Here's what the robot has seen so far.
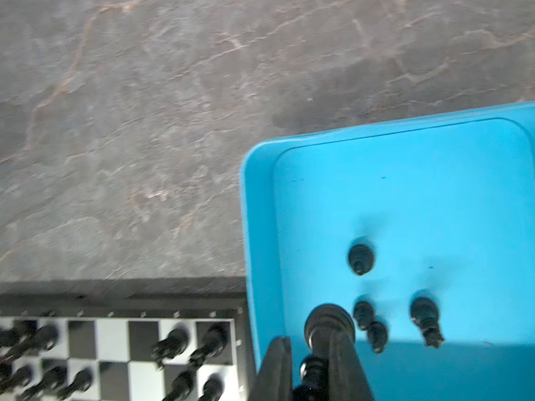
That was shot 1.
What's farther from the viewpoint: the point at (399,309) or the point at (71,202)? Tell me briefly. The point at (71,202), by depth.
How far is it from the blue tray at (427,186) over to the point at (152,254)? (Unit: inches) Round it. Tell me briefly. approx 9 inches
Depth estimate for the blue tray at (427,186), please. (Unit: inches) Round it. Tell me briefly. I'd estimate 8 inches.
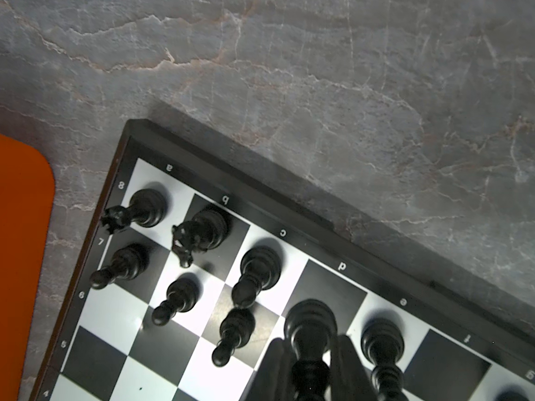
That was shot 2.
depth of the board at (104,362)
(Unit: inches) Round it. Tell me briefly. Roughly 8 inches from the viewpoint.
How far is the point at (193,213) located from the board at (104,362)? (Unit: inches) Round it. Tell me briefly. About 4 inches.
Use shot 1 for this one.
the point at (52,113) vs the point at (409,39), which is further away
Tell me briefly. My answer is the point at (52,113).
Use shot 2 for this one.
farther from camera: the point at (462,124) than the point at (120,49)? No
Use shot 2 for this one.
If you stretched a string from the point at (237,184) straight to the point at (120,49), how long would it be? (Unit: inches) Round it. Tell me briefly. roughly 4 inches
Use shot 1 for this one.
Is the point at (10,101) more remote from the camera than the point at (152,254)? Yes
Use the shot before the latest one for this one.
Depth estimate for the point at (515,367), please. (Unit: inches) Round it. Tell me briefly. About 8 inches from the camera.
